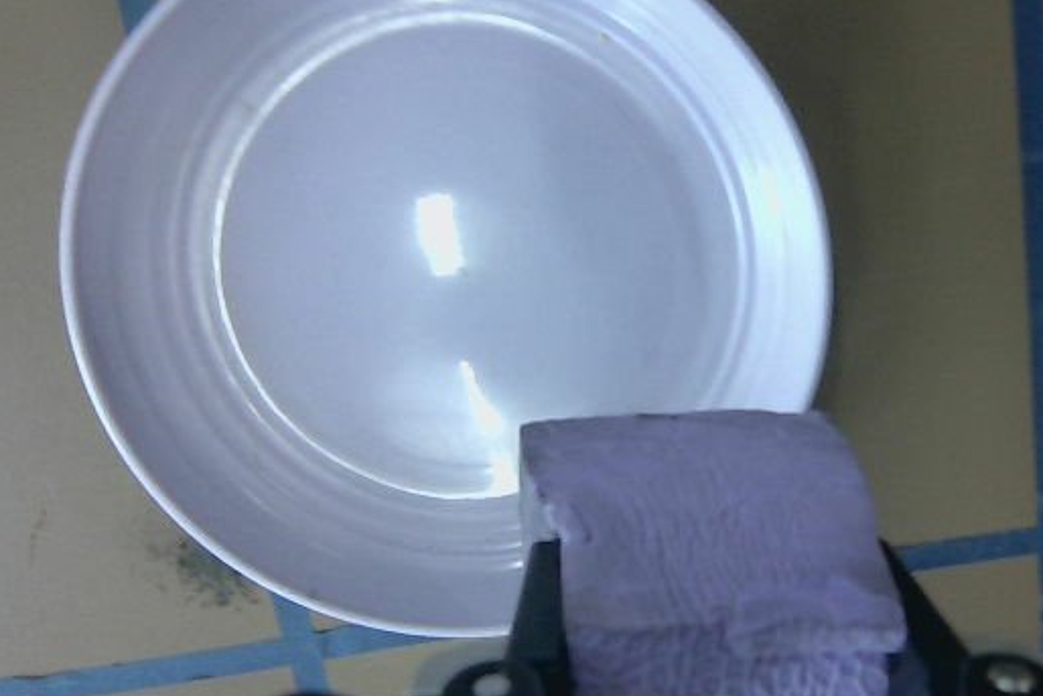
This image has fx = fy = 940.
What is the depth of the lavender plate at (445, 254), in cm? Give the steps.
True span: about 19.4 cm
Opposite edges: (128, 464), (724, 21)
Apparent span = sqrt((724 - 128)^2 + (464 - 21)^2) = 743 px
Depth = focal length * true span / apparent span = 940 * 19.4 / 743 = 24.5 cm
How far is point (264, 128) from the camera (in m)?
0.251
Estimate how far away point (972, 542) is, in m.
0.297
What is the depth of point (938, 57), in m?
0.263
